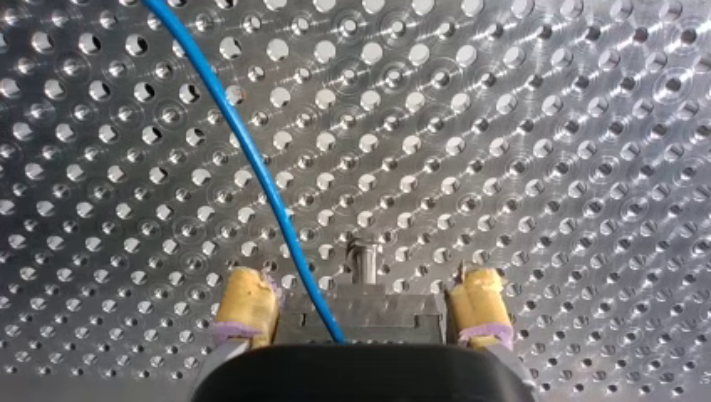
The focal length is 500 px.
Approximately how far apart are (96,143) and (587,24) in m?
0.22

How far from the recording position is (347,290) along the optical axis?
0.14m

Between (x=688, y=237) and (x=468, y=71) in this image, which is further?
(x=688, y=237)

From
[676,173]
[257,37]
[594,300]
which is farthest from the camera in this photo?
[594,300]

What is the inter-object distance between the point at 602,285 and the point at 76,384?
0.31 metres

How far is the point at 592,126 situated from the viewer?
0.23 meters

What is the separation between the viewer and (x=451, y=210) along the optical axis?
0.815 ft

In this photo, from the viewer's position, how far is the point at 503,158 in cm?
23.5

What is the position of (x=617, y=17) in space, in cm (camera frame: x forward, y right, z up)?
(20.6, 10.6, 8.0)

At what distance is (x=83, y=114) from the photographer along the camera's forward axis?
23.1cm

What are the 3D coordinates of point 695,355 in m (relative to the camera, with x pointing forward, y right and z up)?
(0.289, 0.193, -0.081)

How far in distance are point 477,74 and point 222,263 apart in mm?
157

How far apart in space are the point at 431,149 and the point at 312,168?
5.7 cm

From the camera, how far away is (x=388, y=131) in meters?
0.23

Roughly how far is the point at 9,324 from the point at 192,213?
13.6cm

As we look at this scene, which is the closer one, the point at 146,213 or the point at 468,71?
the point at 468,71

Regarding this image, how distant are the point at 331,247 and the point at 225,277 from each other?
0.06 metres

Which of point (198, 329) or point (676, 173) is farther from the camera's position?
point (198, 329)

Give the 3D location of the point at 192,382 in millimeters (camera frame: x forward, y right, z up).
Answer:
(305, -100, -101)

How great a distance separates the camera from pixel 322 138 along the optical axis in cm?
23.3

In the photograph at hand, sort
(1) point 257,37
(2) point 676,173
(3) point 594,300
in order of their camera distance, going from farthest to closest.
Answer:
1. (3) point 594,300
2. (2) point 676,173
3. (1) point 257,37

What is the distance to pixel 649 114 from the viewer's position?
224 mm

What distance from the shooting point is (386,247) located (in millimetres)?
259
